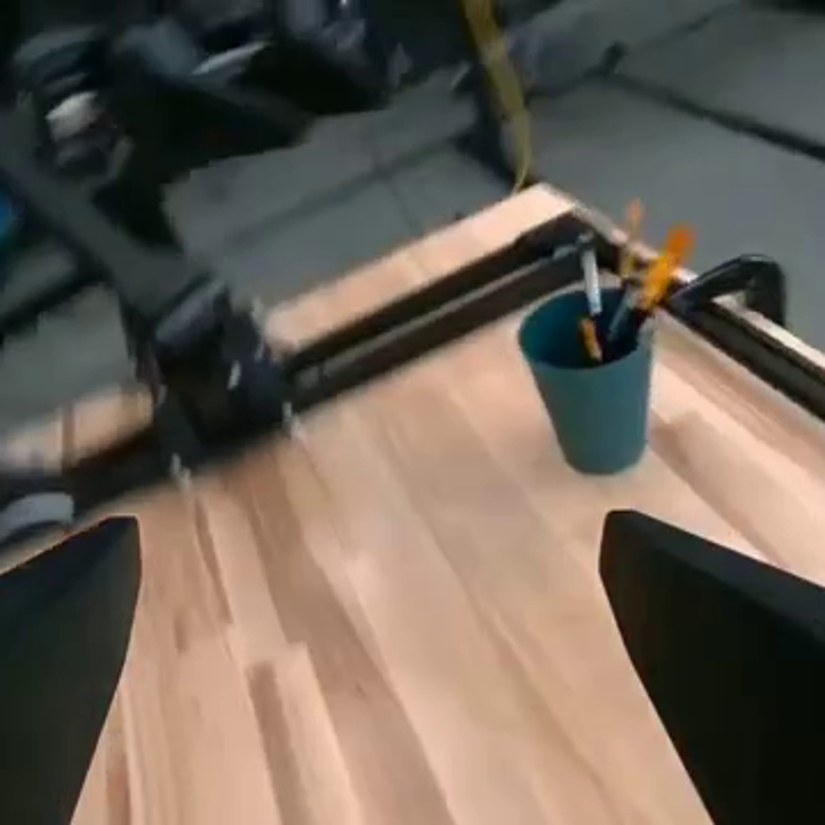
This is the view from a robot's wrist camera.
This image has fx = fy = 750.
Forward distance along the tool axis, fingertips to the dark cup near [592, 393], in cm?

32.5 centimeters

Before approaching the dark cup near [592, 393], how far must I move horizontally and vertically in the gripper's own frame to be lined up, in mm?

right: 155 millimeters / down: 91 millimeters

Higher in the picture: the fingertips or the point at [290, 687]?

the fingertips

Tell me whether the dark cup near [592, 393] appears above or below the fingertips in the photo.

above

